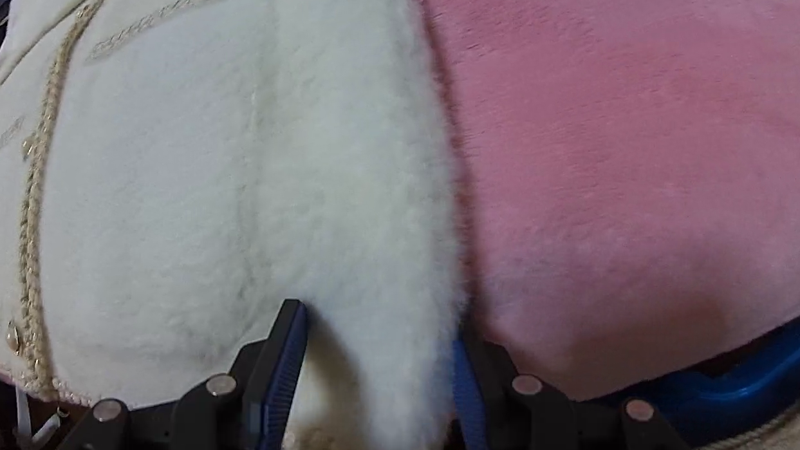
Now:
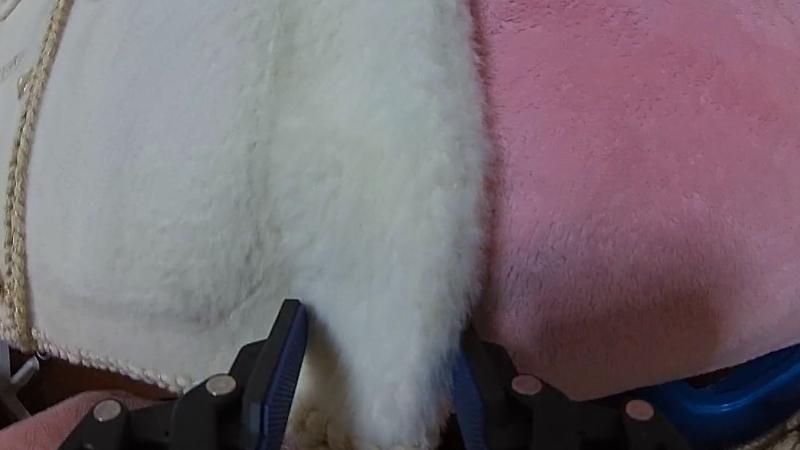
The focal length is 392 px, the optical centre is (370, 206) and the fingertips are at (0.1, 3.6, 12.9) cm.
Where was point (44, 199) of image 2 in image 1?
[55, 254]
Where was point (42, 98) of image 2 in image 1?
[47, 159]
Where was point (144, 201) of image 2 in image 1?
[147, 249]
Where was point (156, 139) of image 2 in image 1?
[154, 191]
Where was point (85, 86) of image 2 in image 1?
[90, 144]
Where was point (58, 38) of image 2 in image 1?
[57, 101]
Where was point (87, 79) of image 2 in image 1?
[91, 137]
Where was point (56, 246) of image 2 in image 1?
[70, 298]
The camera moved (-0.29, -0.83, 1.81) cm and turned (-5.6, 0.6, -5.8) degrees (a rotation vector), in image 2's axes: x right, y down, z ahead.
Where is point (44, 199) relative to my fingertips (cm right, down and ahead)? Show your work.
Match in image 1: (55, 254)
Lens distortion: too large to triangulate
Estimated depth ≈ 15.6 cm
Right of the camera ≈ -17.5 cm
Down from the camera ≈ -0.4 cm
Offset = (right, down, depth) - fingertips = (-17.5, -0.4, 15.6) - (0.1, 3.6, 12.9) = (-17.6, -4.0, 2.7) cm
If I closed now, would that point be between the fingertips? no
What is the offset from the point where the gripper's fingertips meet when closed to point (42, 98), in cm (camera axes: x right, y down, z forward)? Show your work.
Match in image 1: (47, 159)
Lens distortion: too large to triangulate
Estimated depth ≈ 17.0 cm
Right of the camera ≈ -20.1 cm
Down from the camera ≈ -6.7 cm
Offset = (right, down, depth) - fingertips = (-20.1, -6.7, 17.0) - (0.1, 3.6, 12.9) = (-20.2, -10.3, 4.1) cm
If I closed now, would that point be between the fingertips? no
